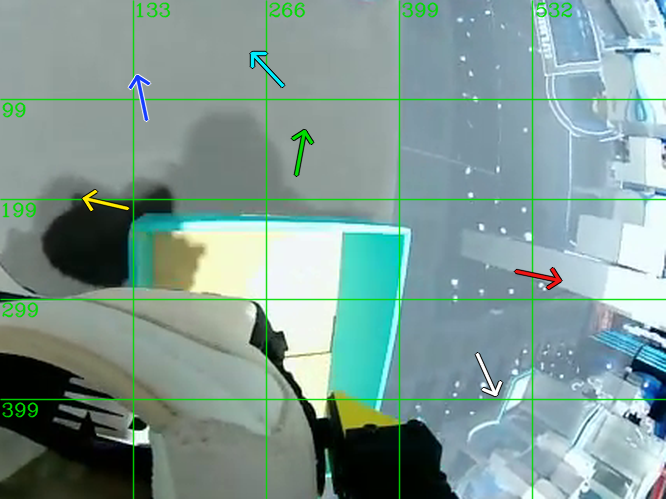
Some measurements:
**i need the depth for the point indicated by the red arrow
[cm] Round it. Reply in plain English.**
From the viewpoint of this photo, the point indicated by the red arrow is 87 cm away.

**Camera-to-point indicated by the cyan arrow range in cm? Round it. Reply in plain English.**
The camera depth at the point indicated by the cyan arrow is 39 cm.

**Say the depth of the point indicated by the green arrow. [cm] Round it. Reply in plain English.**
Looking through the camera, the point indicated by the green arrow is about 45 cm away.

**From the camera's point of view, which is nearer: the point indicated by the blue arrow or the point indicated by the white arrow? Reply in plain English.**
Of the point indicated by the blue arrow and the point indicated by the white arrow, the lower depth value goes to the point indicated by the blue arrow.

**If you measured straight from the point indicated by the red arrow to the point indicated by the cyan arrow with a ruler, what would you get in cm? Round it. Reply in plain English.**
A straight line from the point indicated by the red arrow to the point indicated by the cyan arrow would be 102 cm long.

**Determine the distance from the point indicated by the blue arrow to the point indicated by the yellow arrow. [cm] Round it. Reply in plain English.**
Measured point to point, the point indicated by the blue arrow and the point indicated by the yellow arrow are 17 cm apart.

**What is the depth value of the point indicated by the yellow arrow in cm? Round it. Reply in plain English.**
Along the camera's viewing axis, the point indicated by the yellow arrow is 33 cm out.

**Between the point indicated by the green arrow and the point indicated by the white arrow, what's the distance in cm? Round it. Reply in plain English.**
The distance separating the point indicated by the green arrow and the point indicated by the white arrow is roughly 87 cm.

